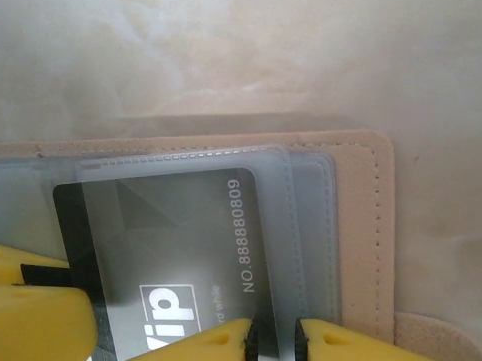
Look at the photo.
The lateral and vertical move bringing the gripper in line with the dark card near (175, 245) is 2.5 cm left and 1.8 cm up.
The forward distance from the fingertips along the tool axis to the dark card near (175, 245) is 1.2 cm.
